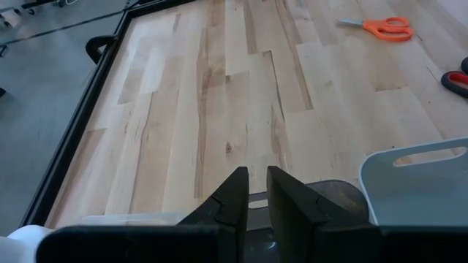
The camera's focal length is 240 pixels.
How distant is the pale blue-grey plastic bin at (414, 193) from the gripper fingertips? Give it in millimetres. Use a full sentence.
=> The Euclidean distance from the gripper fingertips to the pale blue-grey plastic bin at (414, 193) is 223 millimetres.
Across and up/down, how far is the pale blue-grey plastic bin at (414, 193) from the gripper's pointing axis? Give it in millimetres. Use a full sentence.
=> The in-plane displacement from the gripper axis to the pale blue-grey plastic bin at (414, 193) amounts to 174 millimetres right and 85 millimetres down.
